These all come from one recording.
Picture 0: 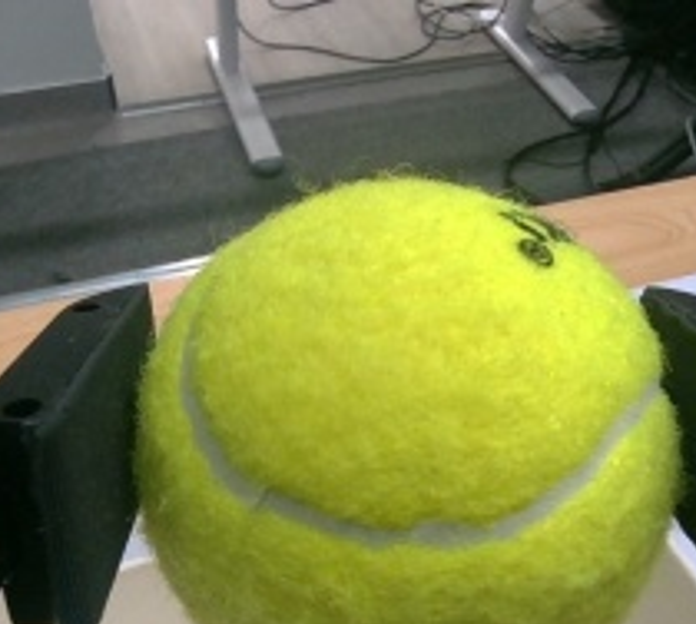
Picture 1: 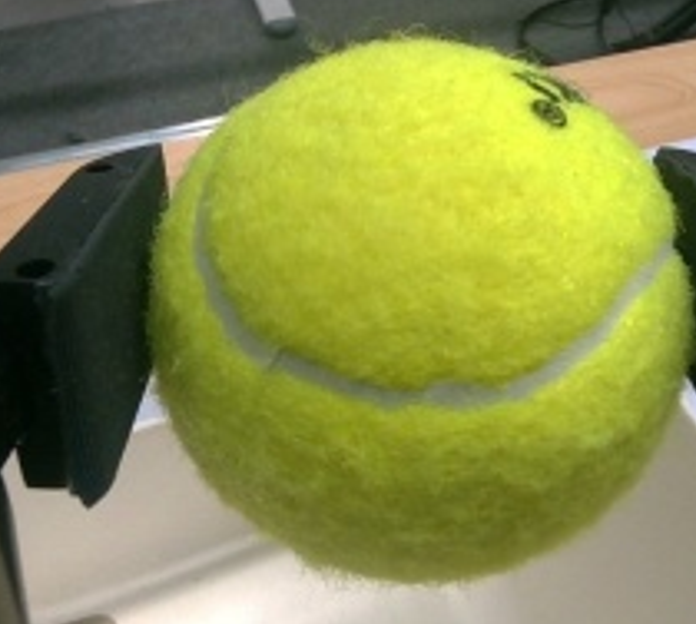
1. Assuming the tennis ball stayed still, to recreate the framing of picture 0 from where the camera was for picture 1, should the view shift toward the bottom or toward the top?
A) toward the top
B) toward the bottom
A
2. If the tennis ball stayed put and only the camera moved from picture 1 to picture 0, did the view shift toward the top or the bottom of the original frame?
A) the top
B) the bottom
A
